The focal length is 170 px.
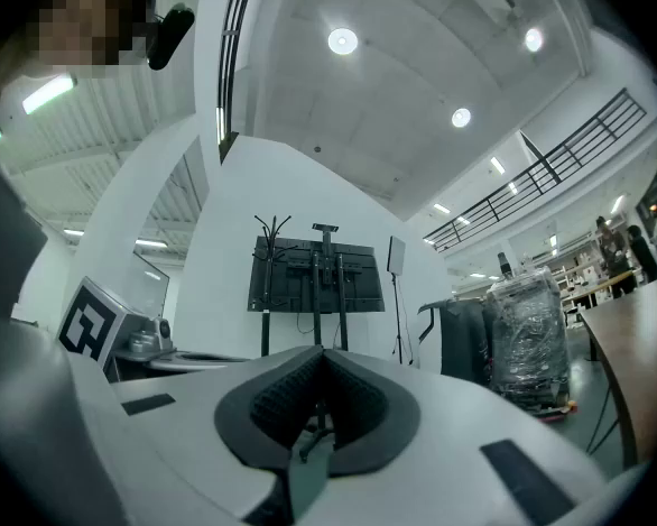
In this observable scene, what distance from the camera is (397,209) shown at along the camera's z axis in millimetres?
6849

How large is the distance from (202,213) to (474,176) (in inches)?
304.99

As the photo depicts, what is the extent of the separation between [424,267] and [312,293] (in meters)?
2.088

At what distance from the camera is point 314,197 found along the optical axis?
2.144 meters

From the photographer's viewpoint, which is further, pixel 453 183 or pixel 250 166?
pixel 453 183

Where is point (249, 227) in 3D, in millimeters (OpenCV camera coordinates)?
(-824, -375, 1652)

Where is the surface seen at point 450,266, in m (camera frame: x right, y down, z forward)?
(3.655, 0.102, 4.472)

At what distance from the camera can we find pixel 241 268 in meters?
1.475

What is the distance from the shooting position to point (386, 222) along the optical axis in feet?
8.447

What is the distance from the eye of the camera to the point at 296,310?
129.1 cm

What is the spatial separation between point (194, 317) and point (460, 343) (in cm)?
239.1

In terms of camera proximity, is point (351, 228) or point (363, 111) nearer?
point (351, 228)

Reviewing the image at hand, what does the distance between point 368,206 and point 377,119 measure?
3.426 metres

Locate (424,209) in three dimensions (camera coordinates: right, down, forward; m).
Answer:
(4.103, -2.301, 6.527)

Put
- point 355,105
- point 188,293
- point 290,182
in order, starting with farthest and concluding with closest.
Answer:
point 355,105 > point 290,182 > point 188,293

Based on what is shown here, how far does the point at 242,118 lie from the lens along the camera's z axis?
101.38 inches

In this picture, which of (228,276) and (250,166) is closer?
(228,276)

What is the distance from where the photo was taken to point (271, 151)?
220.5 centimetres

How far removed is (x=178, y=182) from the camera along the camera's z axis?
158.7 cm

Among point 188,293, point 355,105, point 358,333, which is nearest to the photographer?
point 188,293

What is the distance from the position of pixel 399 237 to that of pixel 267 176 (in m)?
2.140

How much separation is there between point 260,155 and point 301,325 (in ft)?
7.630

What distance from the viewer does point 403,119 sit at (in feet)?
12.071
